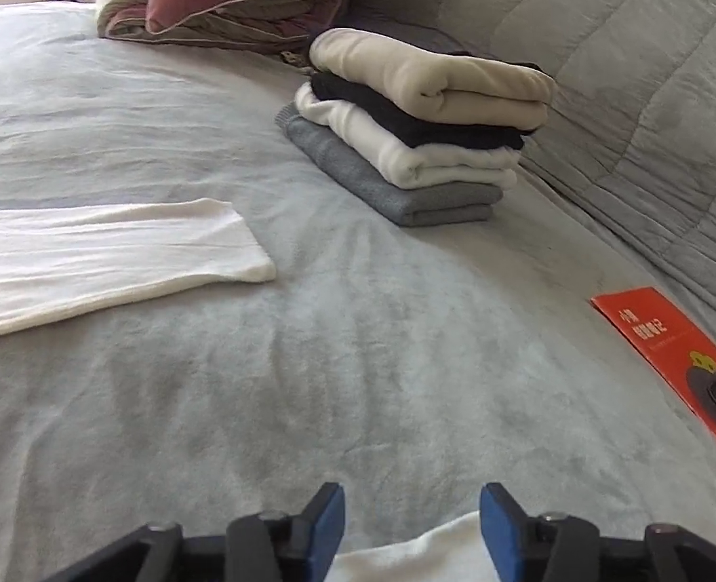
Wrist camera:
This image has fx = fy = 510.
1. So how far away from us is the spot at (707, 499) in this picture?
0.240 metres
2. So how far away from us is the spot at (563, 574) in this picture?
0.068 metres
3. So how far away from us is the spot at (445, 240) in this picture?
0.429 metres
4. So how far away from us is the spot at (150, 462) in this picture?
0.160 metres
5. So how far away from us is the spot at (381, 178) in this picture?
0.438 metres
6. So how far away from us is the spot at (129, 218) in this picture?
0.292 metres
7. What's the distance to the spot at (314, 247) from the camera position?
0.337 metres
